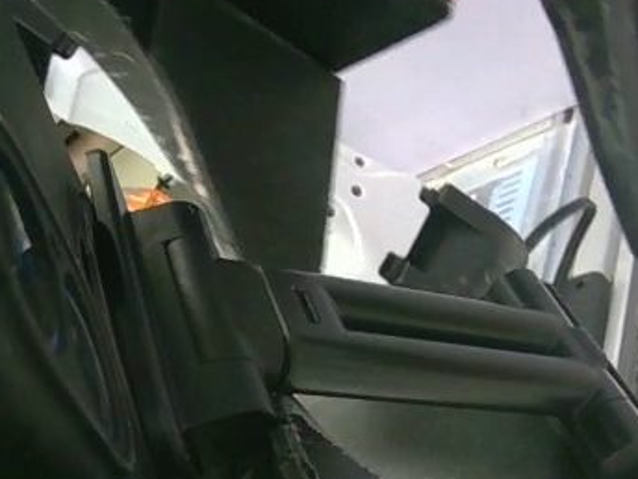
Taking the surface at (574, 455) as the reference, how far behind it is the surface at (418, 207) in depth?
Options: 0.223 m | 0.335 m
0.223 m
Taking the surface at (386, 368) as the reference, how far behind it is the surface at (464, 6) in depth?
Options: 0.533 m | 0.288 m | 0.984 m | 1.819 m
0.533 m
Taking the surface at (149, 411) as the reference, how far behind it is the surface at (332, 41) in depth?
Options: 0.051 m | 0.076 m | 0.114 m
0.114 m
